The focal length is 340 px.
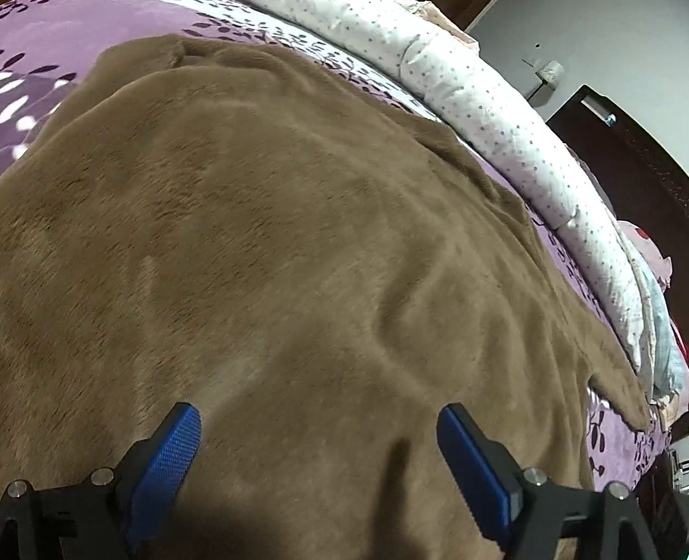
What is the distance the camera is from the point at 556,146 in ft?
1.699

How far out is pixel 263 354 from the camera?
4.83 inches

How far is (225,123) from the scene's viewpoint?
0.546 feet

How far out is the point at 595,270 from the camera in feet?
1.777

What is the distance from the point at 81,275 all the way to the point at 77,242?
13 millimetres

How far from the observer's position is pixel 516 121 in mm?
505

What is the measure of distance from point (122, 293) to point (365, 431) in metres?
0.111

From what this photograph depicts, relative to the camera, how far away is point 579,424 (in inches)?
8.65

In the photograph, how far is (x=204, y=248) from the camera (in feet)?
0.416

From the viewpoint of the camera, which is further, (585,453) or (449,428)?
(585,453)

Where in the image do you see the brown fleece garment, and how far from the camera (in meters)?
(237,249), 0.134 meters

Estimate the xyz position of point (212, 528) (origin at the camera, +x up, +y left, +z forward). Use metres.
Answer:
(-0.083, 0.044, 0.084)

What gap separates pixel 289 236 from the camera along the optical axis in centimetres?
15.0

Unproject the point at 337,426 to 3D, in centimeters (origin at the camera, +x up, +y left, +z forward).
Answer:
(-5.8, 0.2, 12.5)

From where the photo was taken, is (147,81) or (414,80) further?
(414,80)

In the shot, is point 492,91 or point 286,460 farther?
point 492,91

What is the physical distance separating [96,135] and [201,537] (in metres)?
0.174

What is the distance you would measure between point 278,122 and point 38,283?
168mm
